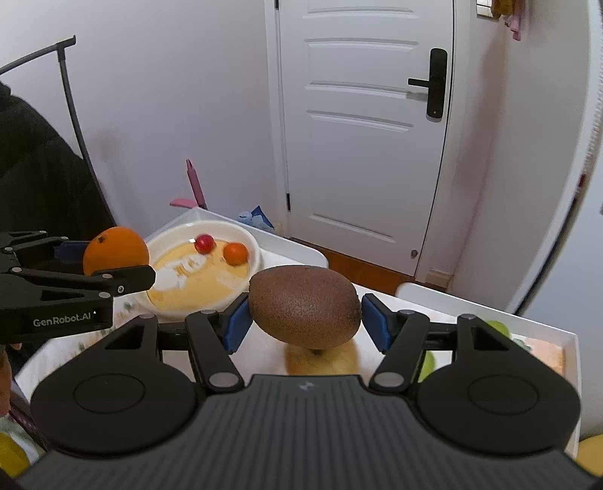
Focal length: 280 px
Q: Which of these is closer to the viewer: the point at x=221, y=101 or the point at x=294, y=475? Format: JSON
A: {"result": "point at x=294, y=475"}
Q: How much more distant than the point at x=532, y=275 is the point at x=478, y=147? Use metres. Format: JSON
A: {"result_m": 0.558}
Q: The point at x=414, y=329 and the point at x=178, y=304: how much farther off is the second one? Use metres. Format: JSON
A: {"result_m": 0.268}
Q: Depth reading at the point at x=308, y=94? Use metres. Format: JSON
A: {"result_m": 1.137}
Q: Give an estimate of the distance between the point at x=478, y=147 and the point at x=221, y=101. Use metres. Format: JSON
A: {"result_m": 1.025}
